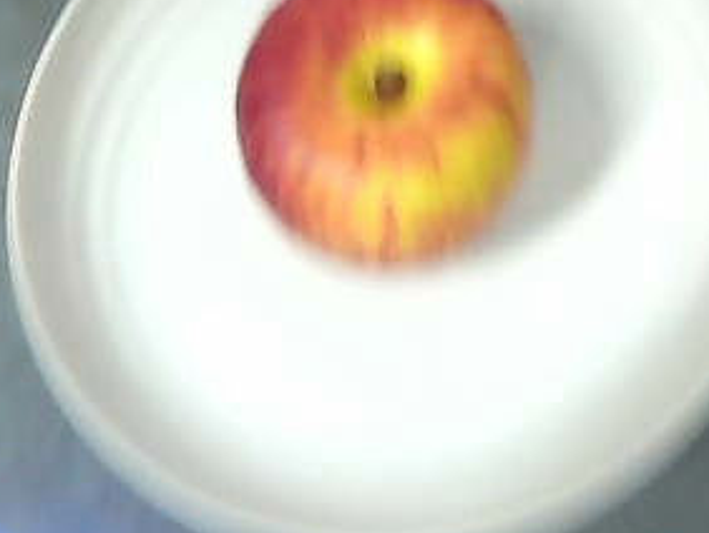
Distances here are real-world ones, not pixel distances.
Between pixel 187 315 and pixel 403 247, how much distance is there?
80 millimetres

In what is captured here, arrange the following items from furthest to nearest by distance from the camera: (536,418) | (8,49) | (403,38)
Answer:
(8,49) → (536,418) → (403,38)

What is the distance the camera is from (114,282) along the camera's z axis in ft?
1.040

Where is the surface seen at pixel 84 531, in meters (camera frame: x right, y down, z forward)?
(-0.077, 0.076, 0.313)

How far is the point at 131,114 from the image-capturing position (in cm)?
32.8

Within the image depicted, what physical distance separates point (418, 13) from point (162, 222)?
0.108 metres

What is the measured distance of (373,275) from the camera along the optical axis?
30.9 centimetres

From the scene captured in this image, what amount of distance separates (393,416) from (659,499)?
70 millimetres

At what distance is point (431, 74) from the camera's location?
25.0 centimetres

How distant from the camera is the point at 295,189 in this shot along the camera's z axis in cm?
25.5

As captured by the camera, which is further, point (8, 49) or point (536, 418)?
point (8, 49)

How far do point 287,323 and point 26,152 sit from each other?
0.291ft

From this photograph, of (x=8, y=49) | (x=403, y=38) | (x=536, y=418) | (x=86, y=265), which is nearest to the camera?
(x=403, y=38)

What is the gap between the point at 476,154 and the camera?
0.822ft

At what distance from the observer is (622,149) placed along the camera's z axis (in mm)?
304

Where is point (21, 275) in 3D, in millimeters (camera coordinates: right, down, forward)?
(-92, 2, 309)

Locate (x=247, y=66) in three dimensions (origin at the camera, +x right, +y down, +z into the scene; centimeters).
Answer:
(-2.4, -4.5, 26.0)

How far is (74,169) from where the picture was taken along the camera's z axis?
0.323 m

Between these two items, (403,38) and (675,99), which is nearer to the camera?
(403,38)

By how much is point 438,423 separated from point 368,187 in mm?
77

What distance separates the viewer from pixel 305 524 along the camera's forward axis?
11.31 inches

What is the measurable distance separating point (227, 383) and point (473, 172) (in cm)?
9.8
